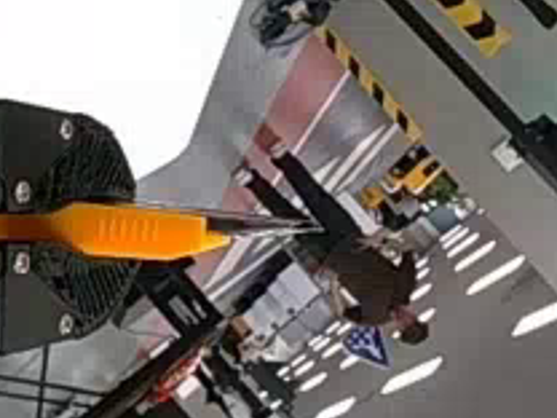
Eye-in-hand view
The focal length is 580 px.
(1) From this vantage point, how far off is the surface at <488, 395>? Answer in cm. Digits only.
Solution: 474
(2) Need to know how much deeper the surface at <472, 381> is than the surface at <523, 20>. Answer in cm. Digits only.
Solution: 273
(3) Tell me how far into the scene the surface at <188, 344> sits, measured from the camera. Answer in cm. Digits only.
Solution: 164
